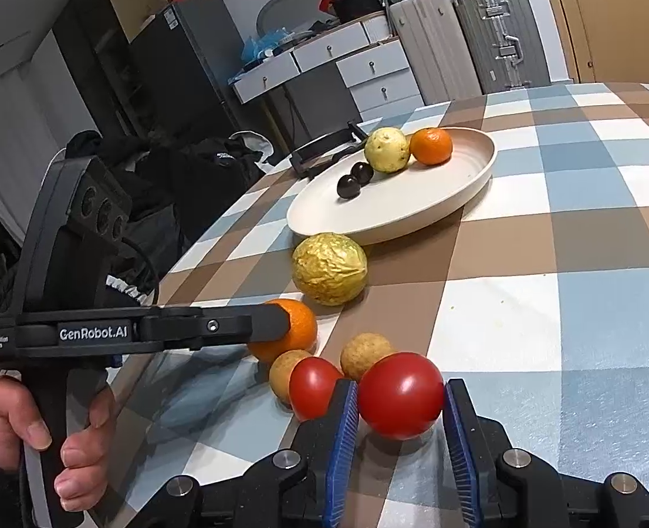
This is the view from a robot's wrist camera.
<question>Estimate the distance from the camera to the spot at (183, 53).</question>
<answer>roughly 205.2 centimeters</answer>
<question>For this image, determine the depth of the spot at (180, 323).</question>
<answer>roughly 16.0 centimeters</answer>
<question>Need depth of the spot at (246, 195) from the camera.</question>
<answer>roughly 62.5 centimeters</answer>
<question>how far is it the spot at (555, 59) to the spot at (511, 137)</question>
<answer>roughly 245.4 centimeters</answer>
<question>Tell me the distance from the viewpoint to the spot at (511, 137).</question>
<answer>roughly 35.1 centimeters</answer>
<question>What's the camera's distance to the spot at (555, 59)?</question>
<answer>roughly 187.8 centimeters</answer>
